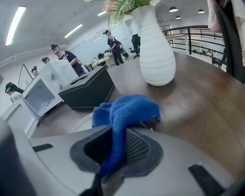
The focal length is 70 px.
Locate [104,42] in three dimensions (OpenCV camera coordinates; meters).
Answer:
(-1.102, -3.424, 3.426)

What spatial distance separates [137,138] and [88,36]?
5.325 m

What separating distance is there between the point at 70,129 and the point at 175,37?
2.461m

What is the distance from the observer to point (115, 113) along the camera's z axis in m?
0.108

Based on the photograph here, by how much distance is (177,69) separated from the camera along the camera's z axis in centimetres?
21.4

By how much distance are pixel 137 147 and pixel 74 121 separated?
234 millimetres

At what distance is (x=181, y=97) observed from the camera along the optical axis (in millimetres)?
140

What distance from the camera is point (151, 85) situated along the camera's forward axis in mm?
210

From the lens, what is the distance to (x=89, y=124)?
17.4 cm

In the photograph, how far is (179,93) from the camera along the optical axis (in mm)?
149

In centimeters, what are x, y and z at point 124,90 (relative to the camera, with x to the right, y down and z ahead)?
(0.7, -2.5, 24.3)

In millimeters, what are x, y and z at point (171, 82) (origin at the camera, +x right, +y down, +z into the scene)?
(148, -42, 183)

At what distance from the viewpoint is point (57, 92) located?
0.323m

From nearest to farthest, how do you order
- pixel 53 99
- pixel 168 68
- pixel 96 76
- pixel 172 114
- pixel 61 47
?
pixel 172 114 < pixel 168 68 < pixel 96 76 < pixel 53 99 < pixel 61 47

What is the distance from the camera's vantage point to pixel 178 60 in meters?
0.256

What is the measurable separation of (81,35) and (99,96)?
5.412 metres

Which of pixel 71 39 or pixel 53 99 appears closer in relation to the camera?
pixel 53 99

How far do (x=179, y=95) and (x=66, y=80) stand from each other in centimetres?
52.7

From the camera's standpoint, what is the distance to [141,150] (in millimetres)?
68

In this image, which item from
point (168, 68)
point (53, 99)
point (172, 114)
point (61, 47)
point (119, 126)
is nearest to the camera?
point (119, 126)

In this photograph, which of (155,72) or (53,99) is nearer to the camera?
(155,72)

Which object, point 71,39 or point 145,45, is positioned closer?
point 145,45

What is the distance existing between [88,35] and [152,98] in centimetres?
529.2
